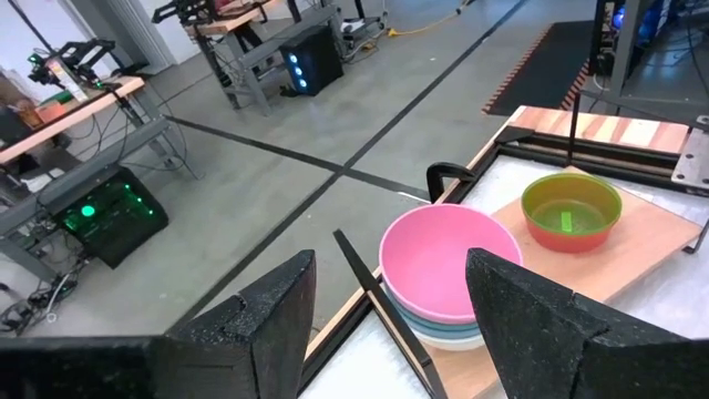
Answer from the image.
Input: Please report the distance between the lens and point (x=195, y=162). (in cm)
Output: 295.7 cm.
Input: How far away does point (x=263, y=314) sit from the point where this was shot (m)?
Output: 0.066 m.
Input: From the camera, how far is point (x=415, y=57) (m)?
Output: 3.208 m.
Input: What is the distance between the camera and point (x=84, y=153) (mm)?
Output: 2572 mm.
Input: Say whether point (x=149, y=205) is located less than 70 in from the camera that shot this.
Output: No.
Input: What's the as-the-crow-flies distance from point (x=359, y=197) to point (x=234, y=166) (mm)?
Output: 1188 mm.
